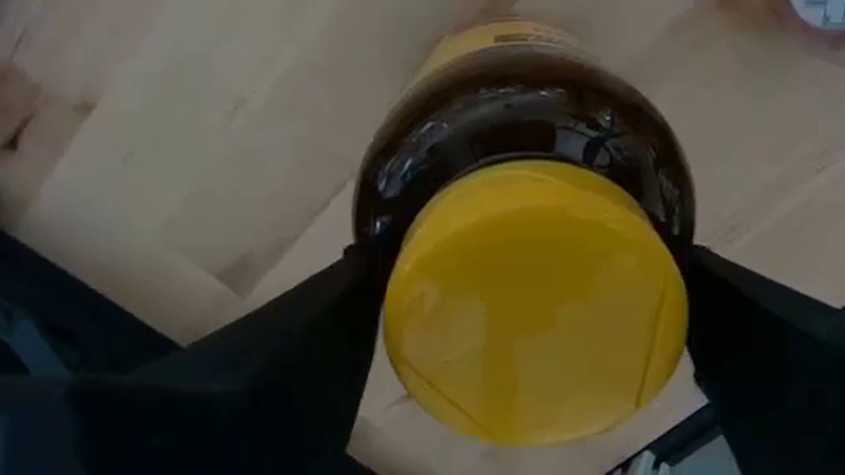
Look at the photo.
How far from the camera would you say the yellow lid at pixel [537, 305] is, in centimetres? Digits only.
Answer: 7.8
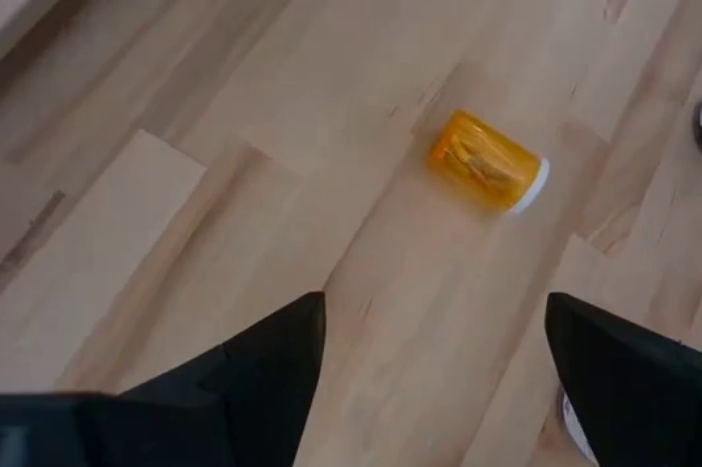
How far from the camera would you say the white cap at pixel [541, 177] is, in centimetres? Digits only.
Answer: 26.0
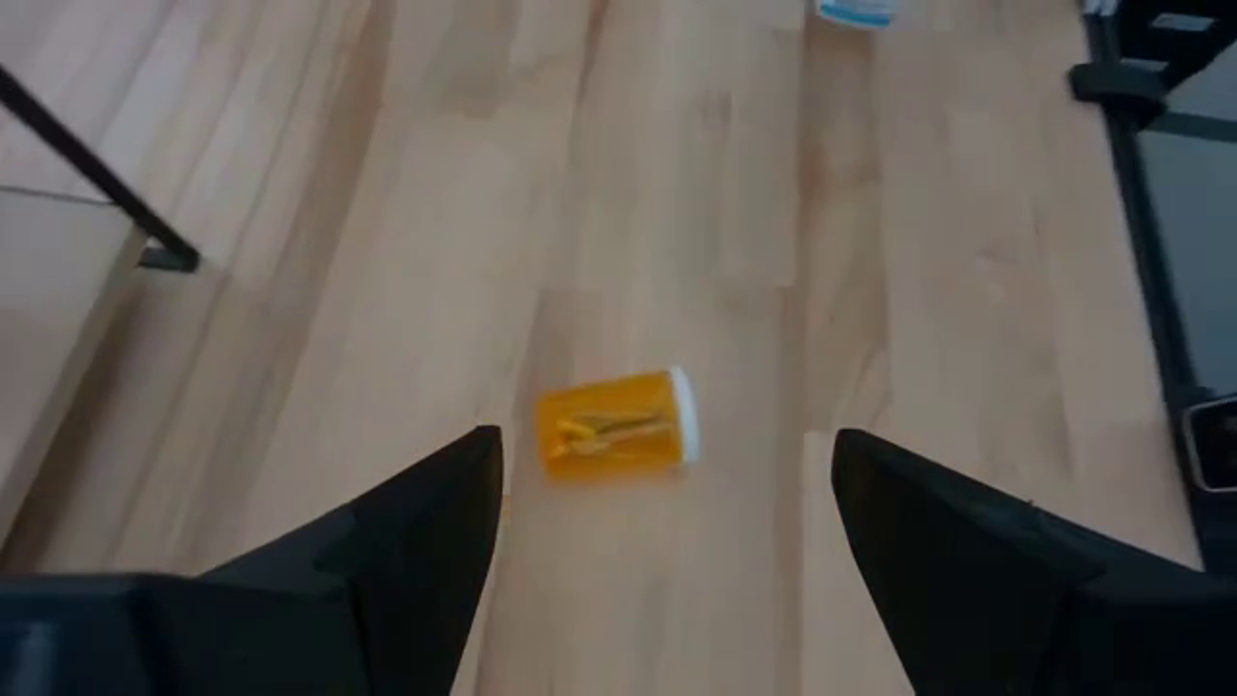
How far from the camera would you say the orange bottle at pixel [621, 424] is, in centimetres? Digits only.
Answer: 26.8
